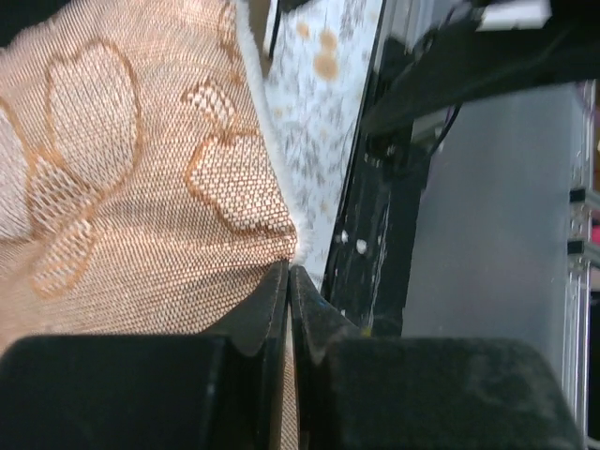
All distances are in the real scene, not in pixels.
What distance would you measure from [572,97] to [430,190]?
1.656ft

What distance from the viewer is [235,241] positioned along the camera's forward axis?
142 mm

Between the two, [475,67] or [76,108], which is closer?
[76,108]

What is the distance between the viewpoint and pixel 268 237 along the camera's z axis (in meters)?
0.14

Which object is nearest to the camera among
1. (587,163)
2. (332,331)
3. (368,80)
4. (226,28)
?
(332,331)

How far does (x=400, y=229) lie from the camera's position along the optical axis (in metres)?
0.52

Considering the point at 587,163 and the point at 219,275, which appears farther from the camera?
the point at 587,163

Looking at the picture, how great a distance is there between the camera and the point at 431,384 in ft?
0.10

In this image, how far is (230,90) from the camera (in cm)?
15.6

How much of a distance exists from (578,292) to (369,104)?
0.56 meters

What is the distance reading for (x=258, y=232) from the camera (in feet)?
0.47

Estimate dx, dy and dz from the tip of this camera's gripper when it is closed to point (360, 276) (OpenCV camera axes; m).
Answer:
(0.089, 0.044, 0.329)

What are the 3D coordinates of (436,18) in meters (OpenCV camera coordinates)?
(0.242, -0.353, 0.611)

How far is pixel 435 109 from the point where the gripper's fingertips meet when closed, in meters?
0.11

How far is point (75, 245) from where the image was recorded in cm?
13.7

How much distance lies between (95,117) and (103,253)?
0.178 feet

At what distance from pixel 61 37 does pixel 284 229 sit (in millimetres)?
123

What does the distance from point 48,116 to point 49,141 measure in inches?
0.40

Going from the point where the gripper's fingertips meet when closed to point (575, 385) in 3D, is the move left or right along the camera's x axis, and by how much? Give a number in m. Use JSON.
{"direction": "right", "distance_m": 0.026}

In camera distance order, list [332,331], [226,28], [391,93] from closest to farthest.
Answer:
[332,331] → [226,28] → [391,93]

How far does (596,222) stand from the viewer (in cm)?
75.4

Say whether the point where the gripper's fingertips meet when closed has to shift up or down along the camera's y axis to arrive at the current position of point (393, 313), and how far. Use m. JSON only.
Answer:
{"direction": "down", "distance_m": 0.096}

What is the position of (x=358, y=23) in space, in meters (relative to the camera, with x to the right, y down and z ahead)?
(0.096, -0.297, 0.530)

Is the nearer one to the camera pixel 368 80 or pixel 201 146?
pixel 201 146

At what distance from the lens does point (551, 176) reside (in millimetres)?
707

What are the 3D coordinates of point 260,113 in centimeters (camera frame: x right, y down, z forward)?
(-1.4, -4.9, 15.9)

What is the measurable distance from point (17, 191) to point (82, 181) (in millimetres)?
26
